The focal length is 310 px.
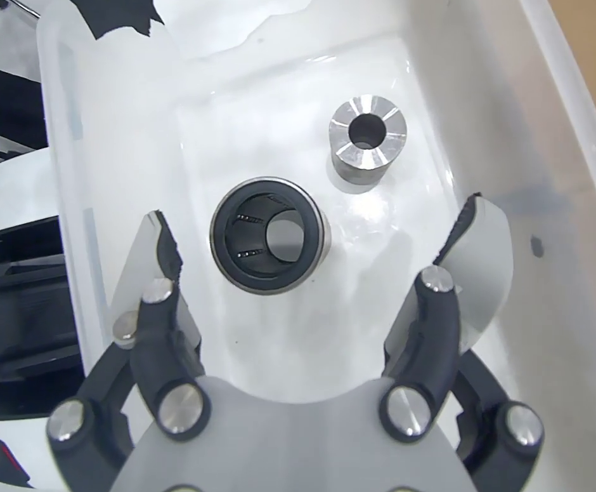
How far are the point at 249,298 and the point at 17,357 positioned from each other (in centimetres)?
55.3

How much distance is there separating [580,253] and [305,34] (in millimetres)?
179

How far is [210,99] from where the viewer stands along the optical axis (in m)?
0.206

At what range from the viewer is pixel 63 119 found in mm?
120

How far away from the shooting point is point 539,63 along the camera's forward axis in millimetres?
90

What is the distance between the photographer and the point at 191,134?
210 mm

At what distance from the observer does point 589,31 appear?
15.7 centimetres

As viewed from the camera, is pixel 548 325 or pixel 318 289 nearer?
pixel 548 325

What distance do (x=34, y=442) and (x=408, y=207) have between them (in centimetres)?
65.5

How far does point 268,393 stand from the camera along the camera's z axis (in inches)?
8.37

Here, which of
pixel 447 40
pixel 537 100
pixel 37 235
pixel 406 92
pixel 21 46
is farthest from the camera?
pixel 21 46

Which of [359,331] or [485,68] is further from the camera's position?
[359,331]

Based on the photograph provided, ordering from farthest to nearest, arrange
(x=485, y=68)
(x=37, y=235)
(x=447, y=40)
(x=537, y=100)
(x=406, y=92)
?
(x=37, y=235) → (x=406, y=92) → (x=447, y=40) → (x=485, y=68) → (x=537, y=100)

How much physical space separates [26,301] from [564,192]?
71.5cm

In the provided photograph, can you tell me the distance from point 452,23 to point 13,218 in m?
0.661

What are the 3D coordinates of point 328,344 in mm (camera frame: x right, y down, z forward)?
(19, 63, 203)

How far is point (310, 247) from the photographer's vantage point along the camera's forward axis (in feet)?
0.429

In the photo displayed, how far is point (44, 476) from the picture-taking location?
0.494 metres

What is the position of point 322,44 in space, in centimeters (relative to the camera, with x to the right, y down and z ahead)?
(1.5, -13.1, 18.0)

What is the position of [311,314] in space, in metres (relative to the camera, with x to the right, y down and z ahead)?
(0.008, 0.044, 0.204)

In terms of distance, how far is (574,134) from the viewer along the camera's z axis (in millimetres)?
88

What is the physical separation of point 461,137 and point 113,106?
0.650ft
